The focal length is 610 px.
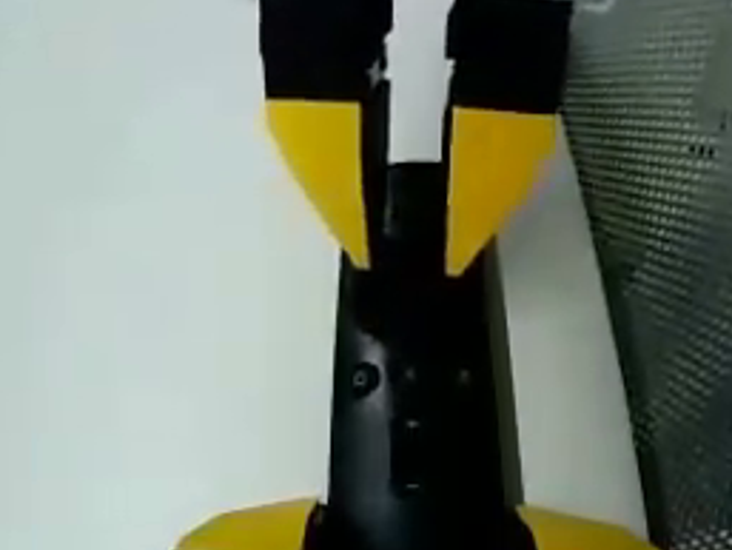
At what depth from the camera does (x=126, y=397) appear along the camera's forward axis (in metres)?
0.151

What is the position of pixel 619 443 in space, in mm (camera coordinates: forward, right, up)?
(134, 61, -43)

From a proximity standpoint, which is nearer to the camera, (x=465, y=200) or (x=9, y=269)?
(x=465, y=200)

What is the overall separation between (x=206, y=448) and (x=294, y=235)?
6.8 centimetres

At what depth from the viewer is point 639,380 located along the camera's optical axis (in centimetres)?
15.2

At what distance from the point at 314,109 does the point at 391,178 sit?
0.163 ft

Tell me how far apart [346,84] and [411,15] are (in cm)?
15.4

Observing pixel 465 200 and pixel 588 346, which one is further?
pixel 588 346

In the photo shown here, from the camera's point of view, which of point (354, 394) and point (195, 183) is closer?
point (354, 394)

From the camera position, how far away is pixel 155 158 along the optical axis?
0.202 m

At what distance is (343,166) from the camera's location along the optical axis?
11.9 cm

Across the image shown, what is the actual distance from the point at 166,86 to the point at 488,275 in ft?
0.506

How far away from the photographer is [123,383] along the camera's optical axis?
0.153 metres

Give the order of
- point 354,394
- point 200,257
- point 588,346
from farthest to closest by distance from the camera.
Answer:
1. point 200,257
2. point 588,346
3. point 354,394

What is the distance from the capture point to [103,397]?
15.1 cm

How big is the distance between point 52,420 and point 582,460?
0.138 metres

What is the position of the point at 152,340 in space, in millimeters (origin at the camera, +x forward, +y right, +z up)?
(161, -60, -19)

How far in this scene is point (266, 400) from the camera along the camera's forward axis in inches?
5.85

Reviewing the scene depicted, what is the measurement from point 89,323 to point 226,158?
7.2 centimetres

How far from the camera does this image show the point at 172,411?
0.148m

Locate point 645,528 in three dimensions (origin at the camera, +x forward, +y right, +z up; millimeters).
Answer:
(122, 63, -62)

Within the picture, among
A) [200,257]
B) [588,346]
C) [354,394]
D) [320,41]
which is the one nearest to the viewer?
[320,41]

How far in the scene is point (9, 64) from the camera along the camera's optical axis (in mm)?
252
